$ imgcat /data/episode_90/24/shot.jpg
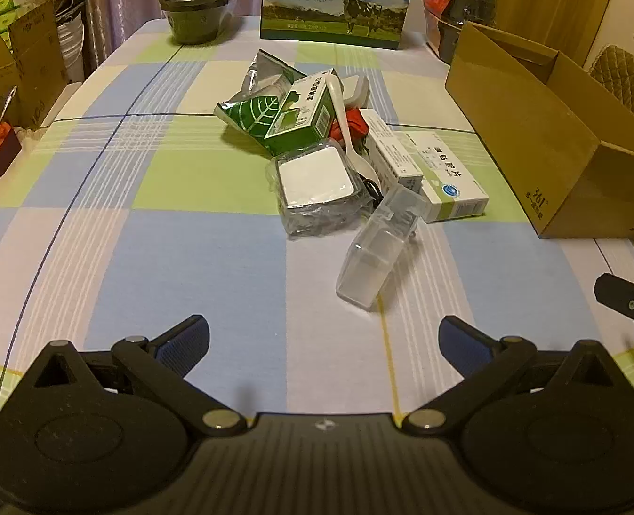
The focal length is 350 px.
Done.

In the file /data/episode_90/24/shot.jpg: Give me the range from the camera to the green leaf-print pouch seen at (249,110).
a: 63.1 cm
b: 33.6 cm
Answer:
b
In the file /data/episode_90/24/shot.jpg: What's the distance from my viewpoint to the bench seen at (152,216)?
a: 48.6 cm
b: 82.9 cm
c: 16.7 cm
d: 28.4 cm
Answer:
d
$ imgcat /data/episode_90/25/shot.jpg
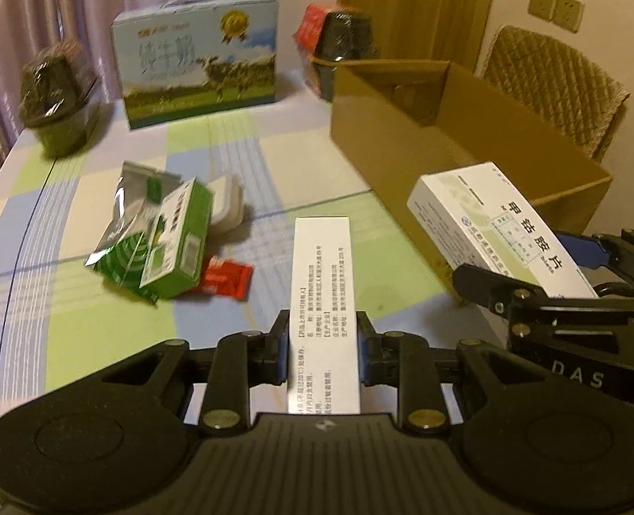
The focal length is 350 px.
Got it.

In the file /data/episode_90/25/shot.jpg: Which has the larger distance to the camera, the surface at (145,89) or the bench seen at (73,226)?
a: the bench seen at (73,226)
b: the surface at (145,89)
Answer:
b
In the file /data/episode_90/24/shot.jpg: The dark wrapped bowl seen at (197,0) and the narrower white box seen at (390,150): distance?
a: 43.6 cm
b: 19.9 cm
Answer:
a
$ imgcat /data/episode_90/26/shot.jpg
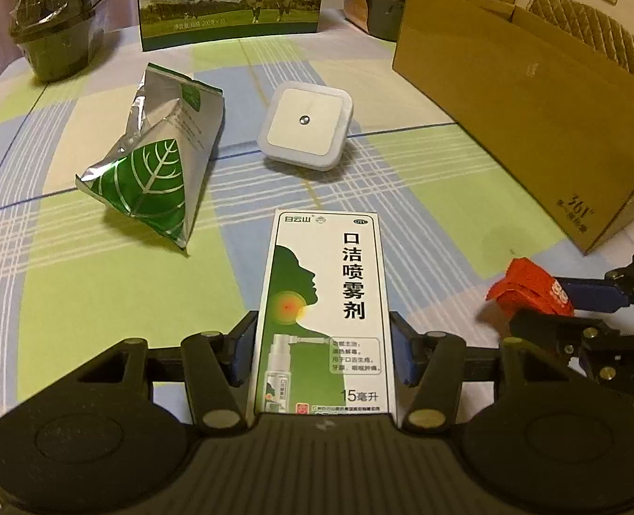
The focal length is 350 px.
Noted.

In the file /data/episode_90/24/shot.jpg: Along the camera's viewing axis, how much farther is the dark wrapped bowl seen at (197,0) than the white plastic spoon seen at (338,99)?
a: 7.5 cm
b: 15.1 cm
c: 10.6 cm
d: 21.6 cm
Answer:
c
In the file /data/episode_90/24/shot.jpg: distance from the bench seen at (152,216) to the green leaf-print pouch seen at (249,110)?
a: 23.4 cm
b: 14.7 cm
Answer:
b
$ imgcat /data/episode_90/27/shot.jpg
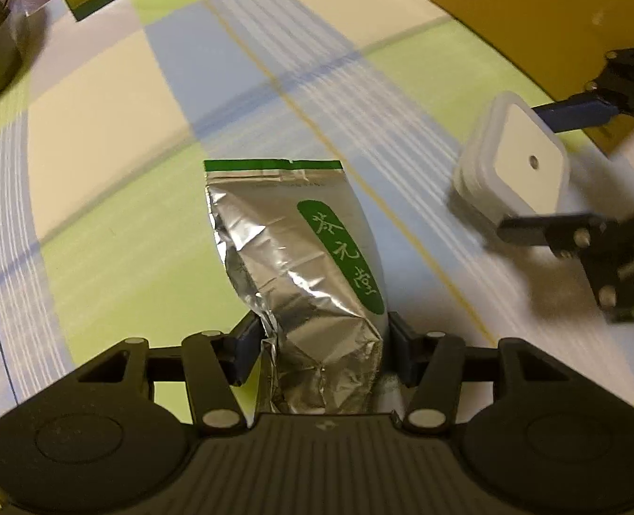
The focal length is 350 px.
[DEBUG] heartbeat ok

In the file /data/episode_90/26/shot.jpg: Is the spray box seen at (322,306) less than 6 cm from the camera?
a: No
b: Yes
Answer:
a
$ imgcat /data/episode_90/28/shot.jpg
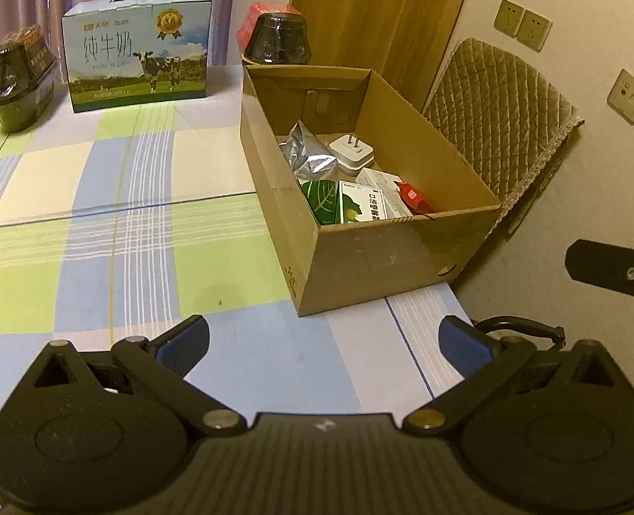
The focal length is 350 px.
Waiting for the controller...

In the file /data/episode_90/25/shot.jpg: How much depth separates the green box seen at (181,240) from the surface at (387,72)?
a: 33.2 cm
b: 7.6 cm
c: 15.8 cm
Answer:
c
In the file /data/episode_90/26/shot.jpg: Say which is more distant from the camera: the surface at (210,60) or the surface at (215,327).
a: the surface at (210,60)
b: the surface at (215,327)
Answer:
a
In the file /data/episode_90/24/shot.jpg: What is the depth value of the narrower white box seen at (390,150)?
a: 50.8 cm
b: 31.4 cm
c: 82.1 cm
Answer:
b
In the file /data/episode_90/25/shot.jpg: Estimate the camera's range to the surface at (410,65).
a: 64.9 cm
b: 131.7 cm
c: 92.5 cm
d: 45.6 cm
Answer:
d
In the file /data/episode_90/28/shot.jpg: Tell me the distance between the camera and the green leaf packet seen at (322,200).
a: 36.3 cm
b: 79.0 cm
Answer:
a
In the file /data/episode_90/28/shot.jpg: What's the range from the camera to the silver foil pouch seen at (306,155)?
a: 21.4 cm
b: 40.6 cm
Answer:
b
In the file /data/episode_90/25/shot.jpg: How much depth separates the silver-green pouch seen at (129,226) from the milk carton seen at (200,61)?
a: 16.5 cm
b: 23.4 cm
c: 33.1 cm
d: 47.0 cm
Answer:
a
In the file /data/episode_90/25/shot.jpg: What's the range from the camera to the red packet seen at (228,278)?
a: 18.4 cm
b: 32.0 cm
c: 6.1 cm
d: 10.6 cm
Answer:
b
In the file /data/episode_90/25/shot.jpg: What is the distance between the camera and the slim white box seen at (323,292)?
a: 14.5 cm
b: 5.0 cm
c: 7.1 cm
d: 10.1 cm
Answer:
a
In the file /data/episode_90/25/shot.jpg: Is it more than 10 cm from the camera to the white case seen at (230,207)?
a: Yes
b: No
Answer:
a
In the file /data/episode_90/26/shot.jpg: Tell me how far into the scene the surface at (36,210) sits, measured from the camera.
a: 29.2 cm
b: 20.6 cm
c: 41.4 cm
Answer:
b
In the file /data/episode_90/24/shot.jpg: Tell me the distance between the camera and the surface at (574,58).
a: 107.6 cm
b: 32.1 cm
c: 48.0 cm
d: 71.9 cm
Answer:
d
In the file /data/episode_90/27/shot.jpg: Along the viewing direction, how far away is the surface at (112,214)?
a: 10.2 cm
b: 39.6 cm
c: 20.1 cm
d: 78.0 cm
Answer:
c
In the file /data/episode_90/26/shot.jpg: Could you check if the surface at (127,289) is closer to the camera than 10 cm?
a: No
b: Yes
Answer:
a
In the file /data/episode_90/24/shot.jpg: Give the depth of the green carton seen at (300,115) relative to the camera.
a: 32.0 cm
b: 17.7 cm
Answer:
a
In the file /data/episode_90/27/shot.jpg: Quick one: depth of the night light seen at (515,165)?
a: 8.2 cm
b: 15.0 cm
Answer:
b
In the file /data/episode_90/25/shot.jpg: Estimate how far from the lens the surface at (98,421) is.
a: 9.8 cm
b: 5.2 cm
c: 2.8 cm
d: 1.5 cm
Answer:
b
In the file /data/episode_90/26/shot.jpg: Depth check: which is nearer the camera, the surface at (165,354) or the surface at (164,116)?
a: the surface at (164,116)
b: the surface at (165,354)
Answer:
b
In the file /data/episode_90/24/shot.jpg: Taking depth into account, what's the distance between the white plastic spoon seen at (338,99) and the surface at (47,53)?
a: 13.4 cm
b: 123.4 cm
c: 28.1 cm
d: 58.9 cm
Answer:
b
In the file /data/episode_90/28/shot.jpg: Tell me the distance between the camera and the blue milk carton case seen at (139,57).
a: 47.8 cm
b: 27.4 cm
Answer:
a
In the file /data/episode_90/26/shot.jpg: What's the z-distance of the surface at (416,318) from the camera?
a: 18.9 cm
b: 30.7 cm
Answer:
a
